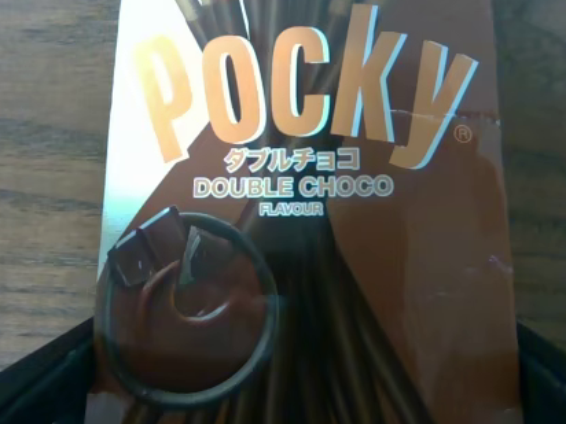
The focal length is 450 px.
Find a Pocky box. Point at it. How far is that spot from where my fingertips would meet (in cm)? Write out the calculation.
Where the fingertips would meet: pixel (294, 337), depth ≈ 9.5 cm
Pocky box: pixel (305, 283), depth ≈ 7.3 cm
Ahead = object depth - fingertip depth = 7.3 - 9.5 = -2.2 cm
Right of the fingertips ≈ 0.2 cm
Down from the fingertips ≈ -1.7 cm
Total distance = sqrt(ahead^2 + right^2 + down^2) = sqrt((-2.2)^2 + 0.2^2 + (-1.7)^2) = 2.8 cm
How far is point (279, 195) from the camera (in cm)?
7.6
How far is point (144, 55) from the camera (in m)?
0.082
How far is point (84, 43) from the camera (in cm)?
11.9
